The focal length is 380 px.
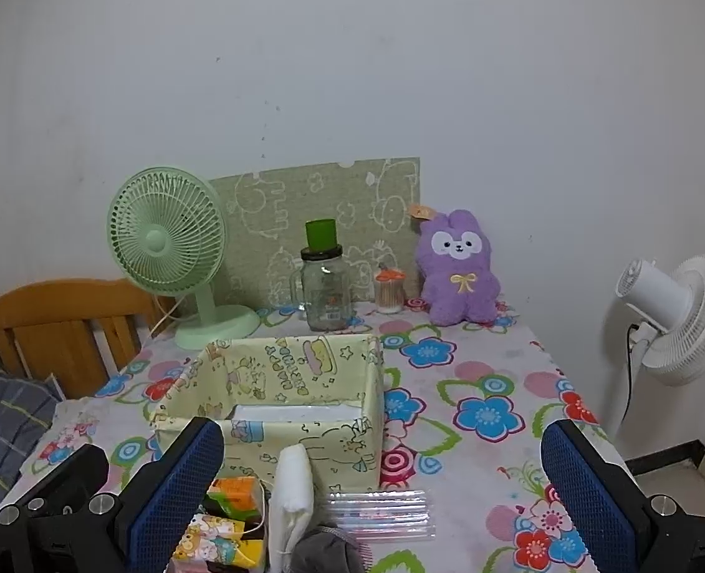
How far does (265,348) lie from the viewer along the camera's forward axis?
41.4 centimetres

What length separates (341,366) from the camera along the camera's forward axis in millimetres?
409

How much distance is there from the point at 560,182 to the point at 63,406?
1.176 m

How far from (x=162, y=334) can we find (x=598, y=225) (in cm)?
94.3

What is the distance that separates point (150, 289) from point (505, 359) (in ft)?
1.878

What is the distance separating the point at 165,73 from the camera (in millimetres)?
654

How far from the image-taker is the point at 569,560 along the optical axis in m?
0.199

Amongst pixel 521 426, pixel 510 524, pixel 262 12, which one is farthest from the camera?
pixel 262 12

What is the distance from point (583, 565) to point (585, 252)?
0.684 meters

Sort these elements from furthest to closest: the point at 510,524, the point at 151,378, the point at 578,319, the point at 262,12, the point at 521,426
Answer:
the point at 578,319, the point at 262,12, the point at 151,378, the point at 521,426, the point at 510,524

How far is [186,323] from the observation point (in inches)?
27.72

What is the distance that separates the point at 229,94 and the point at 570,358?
0.946m

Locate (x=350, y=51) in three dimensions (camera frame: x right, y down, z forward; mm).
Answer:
(-12, -447, 634)

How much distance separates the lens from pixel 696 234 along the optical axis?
0.670 m

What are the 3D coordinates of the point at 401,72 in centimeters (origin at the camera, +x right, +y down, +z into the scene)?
(8.5, -40.5, 64.1)

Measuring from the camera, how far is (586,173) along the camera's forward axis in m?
0.666

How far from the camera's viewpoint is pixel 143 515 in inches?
2.45

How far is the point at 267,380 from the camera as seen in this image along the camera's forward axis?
1.387ft

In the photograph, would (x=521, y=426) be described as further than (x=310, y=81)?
No

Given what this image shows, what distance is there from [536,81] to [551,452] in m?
0.760

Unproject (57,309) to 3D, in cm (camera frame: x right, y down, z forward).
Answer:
(-79.8, 4.5, 80.9)

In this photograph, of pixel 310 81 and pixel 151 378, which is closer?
pixel 151 378

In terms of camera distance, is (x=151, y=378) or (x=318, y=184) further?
(x=318, y=184)
